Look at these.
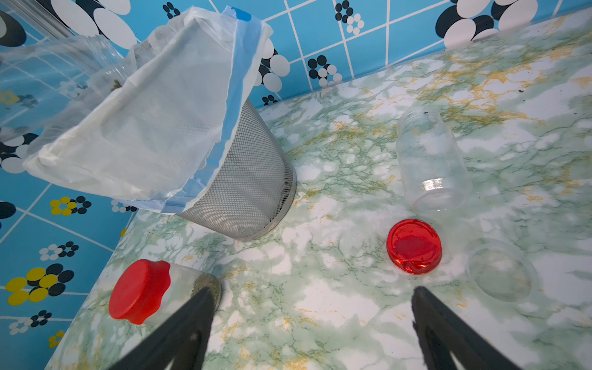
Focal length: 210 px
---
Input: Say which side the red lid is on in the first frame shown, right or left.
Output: Left.
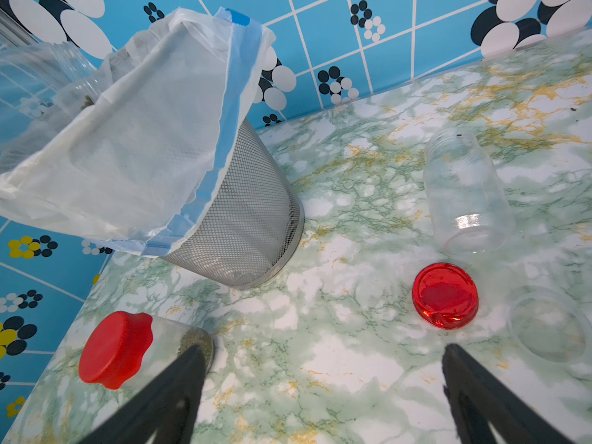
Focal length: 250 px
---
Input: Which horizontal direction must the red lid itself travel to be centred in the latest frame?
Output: Right.
